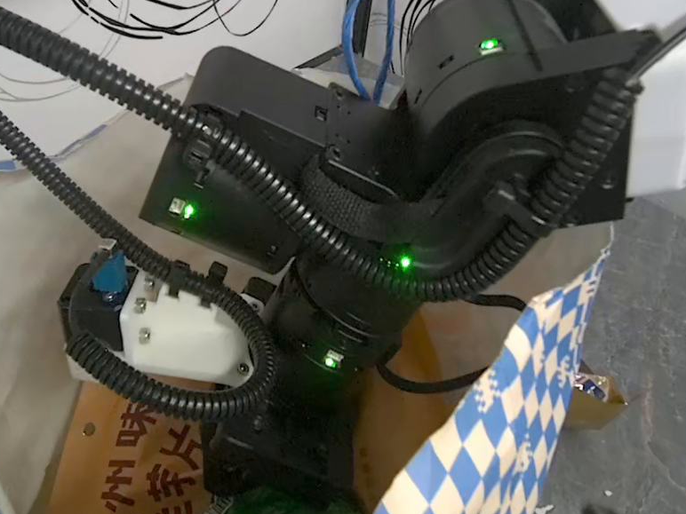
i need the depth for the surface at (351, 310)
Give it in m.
I'd say 0.247 m.
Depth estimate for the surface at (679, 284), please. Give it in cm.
The surface at (679, 284) sits about 63.5 cm away.
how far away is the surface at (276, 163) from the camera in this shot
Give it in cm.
20.0 cm or so.
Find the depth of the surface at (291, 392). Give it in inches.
11.2 in, roughly.
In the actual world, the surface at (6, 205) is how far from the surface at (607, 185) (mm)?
I get 268 mm.
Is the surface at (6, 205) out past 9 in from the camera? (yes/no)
yes
